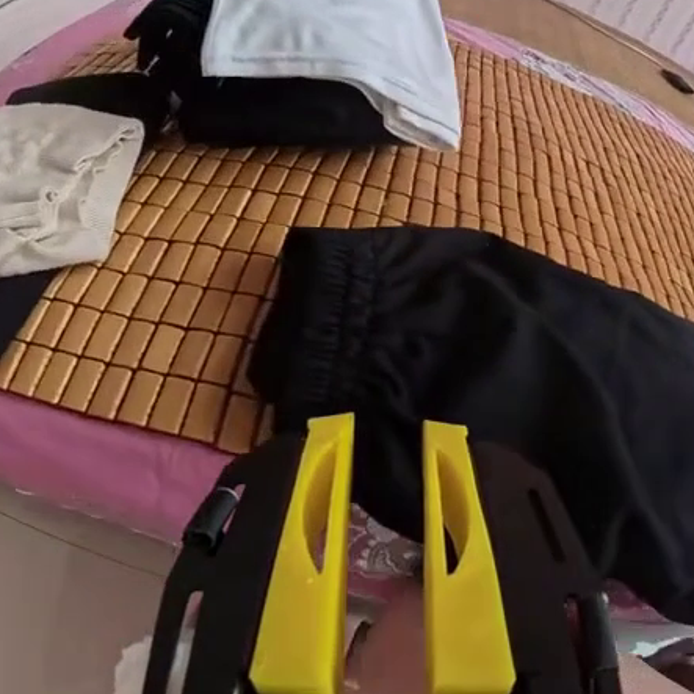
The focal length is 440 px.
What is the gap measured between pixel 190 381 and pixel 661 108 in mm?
1179

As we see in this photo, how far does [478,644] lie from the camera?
0.188 ft

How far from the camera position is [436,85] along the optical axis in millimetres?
369

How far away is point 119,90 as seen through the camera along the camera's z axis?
0.373 metres

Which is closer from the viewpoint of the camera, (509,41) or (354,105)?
(354,105)

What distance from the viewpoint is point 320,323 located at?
0.263 meters

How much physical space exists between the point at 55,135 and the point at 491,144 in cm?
46.8

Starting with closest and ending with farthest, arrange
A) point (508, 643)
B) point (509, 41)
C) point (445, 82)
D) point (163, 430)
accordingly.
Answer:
1. point (508, 643)
2. point (163, 430)
3. point (445, 82)
4. point (509, 41)

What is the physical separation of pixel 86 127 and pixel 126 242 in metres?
0.122

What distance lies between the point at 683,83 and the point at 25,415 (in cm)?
171.6

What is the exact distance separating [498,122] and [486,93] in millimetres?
95

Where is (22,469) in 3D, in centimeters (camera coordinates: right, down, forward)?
(-25.4, 8.2, 28.4)

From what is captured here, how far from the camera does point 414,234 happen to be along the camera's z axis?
12.16 inches

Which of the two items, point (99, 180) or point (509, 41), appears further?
point (509, 41)

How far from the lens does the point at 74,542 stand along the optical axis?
0.639 metres

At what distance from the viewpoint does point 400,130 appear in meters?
0.364

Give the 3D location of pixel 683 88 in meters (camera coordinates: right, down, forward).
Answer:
(0.999, -0.863, 1.006)

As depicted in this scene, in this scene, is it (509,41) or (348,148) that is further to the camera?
(509,41)

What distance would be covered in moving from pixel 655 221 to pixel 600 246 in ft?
0.549

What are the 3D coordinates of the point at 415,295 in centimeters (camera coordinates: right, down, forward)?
(4.4, -3.4, 28.1)

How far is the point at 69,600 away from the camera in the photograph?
1.927 ft

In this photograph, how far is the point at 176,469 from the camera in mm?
263

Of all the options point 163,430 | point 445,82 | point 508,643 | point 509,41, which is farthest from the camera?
point 509,41
